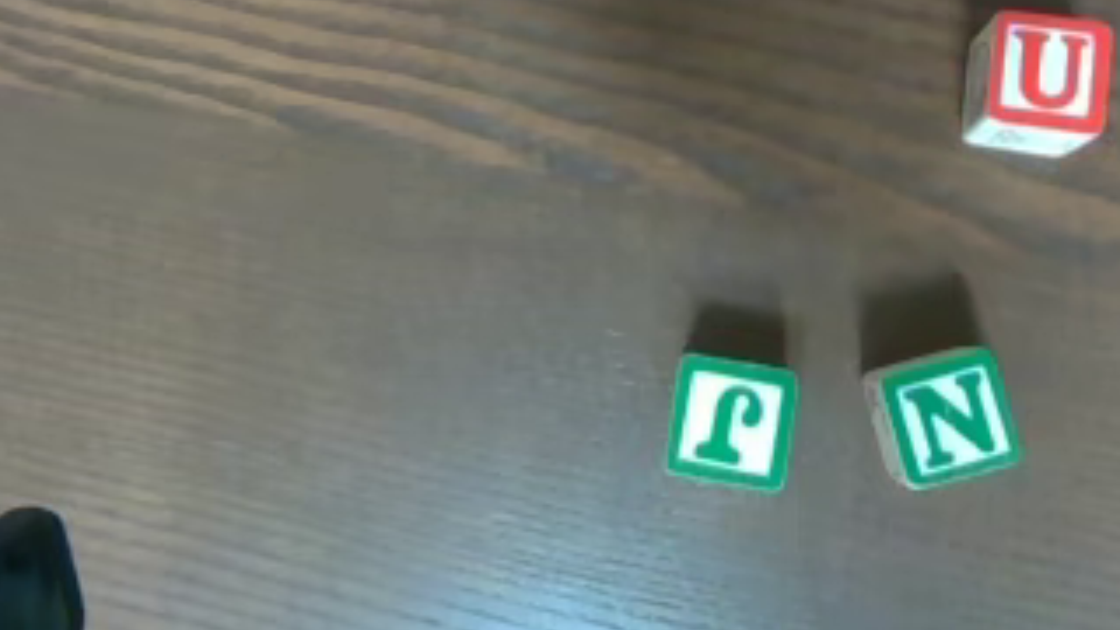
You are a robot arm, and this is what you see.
### I need the width of the green-edged cube near (733,425). Tell me briefly.
Probably around 0.031 m.

### If I'm looking through this camera, how far away is the green-edged cube near (733,425)? Tell me briefly.
Roughly 0.286 m.

